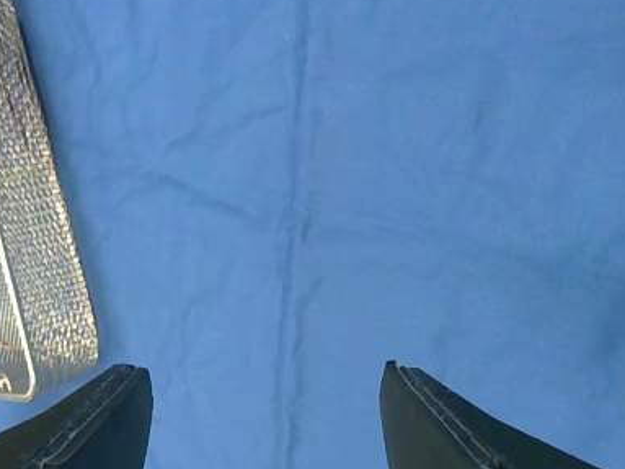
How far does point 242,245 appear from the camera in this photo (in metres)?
0.383

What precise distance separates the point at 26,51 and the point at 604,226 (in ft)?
1.419

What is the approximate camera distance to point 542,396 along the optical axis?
0.281 m

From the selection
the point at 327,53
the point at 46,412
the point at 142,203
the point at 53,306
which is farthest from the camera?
the point at 53,306

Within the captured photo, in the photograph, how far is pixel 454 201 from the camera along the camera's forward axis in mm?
292

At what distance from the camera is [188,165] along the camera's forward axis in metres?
0.399

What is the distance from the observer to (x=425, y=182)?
298 millimetres

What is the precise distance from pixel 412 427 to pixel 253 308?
27.6 cm

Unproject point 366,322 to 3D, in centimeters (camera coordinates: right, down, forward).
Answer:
(2.8, 4.6, 33.5)

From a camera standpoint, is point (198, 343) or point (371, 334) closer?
point (371, 334)

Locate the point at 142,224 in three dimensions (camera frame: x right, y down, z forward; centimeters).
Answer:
(-11.8, -0.7, 44.2)

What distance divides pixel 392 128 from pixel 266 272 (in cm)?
11.7

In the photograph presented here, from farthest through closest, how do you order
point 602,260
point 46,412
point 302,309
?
1. point 302,309
2. point 602,260
3. point 46,412

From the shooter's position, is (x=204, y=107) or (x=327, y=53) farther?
(x=204, y=107)

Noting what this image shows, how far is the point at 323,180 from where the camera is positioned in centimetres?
33.5

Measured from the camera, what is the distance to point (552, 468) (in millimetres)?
83

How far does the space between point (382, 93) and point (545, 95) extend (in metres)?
0.074

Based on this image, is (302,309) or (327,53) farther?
(302,309)

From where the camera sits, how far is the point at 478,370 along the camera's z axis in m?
0.298

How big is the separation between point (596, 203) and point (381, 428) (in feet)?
0.531

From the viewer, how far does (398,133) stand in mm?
302

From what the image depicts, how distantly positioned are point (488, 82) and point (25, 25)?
1.229ft

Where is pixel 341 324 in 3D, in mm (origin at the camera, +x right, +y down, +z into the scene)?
(15, 48, 345)
